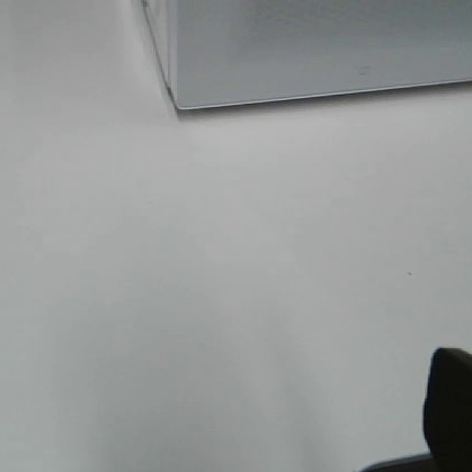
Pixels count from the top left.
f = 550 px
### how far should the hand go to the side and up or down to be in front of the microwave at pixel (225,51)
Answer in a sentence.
Aligning the claw with the microwave in the end effector's frame takes 25 mm right and 59 mm up.

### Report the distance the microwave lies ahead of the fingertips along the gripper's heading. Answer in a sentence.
Ignoring sideways offset, the microwave is ahead of the fingertips along the tool axis by 395 mm.

